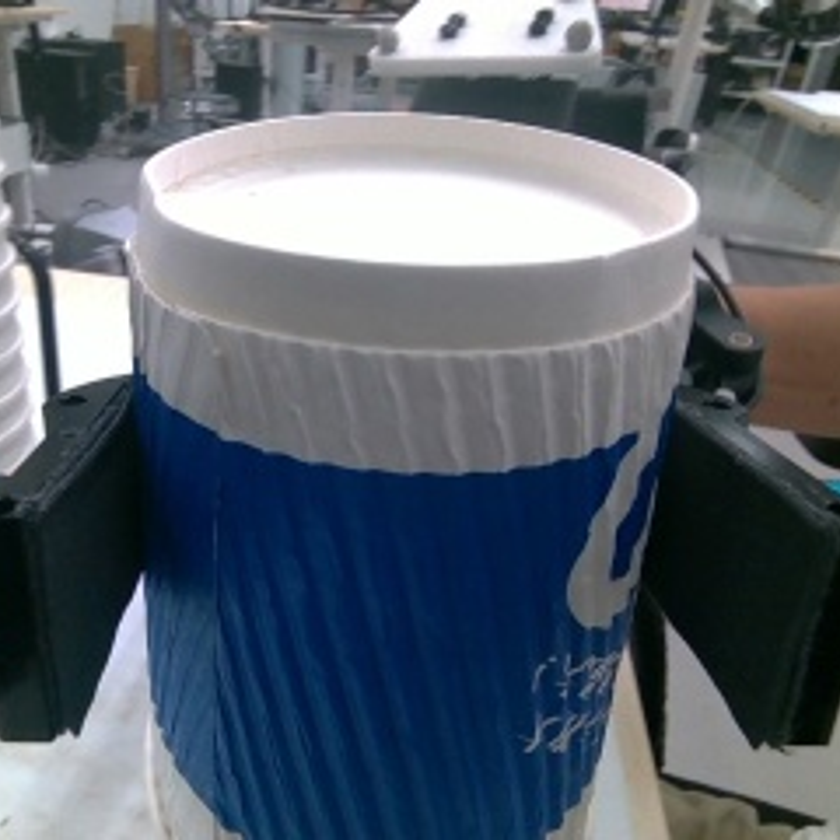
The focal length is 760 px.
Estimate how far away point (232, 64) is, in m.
4.14
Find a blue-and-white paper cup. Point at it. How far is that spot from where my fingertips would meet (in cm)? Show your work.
Where the fingertips would meet: pixel (385, 461), depth ≈ 11.2 cm
Blue-and-white paper cup: pixel (414, 509), depth ≈ 6.8 cm
Ahead = object depth - fingertip depth = 6.8 - 11.2 = -4.4 cm
Right of the fingertips ≈ -0.2 cm
Down from the fingertips ≈ 0.2 cm
Straight-line distance = √(ahead² + right² + down²) = √((-4.4)² + (-0.2)² + 0.2²) = 4.4 cm
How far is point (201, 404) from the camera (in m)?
0.07
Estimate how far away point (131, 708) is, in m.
0.26
